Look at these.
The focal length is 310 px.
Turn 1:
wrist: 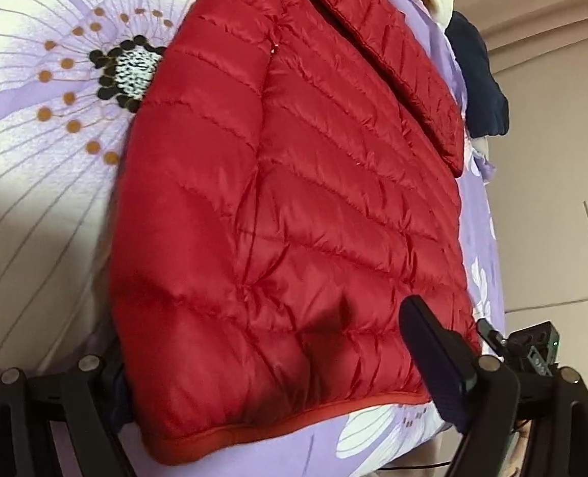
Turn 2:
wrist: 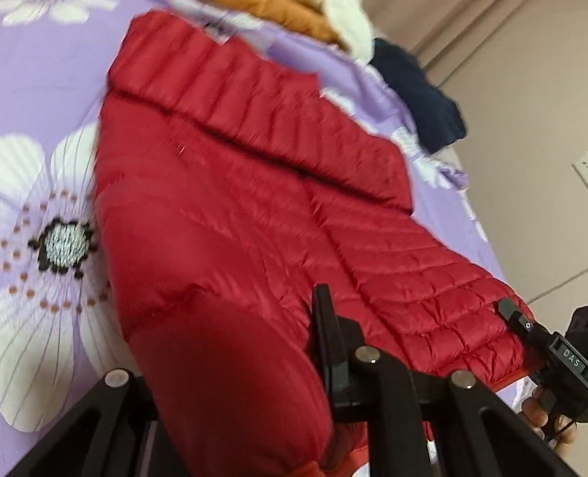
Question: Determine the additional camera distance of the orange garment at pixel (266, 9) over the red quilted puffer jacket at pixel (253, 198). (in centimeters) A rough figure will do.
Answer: 21

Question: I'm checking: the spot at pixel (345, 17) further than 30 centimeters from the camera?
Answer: Yes

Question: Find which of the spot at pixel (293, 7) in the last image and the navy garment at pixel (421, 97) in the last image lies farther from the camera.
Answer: navy garment at pixel (421, 97) in the last image

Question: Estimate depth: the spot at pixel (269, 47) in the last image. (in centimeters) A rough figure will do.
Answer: 50

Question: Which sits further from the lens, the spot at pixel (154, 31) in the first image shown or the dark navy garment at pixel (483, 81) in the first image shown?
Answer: dark navy garment at pixel (483, 81) in the first image shown

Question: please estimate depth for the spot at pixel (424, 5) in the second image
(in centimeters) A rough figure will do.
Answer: 101

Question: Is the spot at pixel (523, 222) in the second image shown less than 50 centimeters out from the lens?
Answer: No

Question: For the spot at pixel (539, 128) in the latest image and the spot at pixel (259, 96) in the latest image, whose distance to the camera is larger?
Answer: spot at pixel (539, 128) in the latest image

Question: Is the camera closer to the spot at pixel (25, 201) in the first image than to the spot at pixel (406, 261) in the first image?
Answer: Yes

